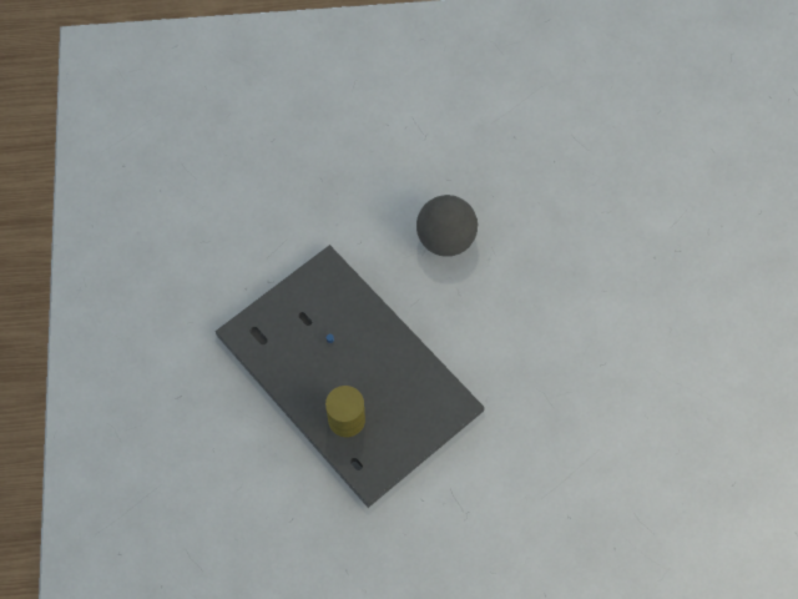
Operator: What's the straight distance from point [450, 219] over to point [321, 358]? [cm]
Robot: 17cm
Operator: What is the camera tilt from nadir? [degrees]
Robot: 25 degrees
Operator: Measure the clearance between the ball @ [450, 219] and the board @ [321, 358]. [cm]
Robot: 6cm
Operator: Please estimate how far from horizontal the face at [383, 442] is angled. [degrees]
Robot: 0 degrees
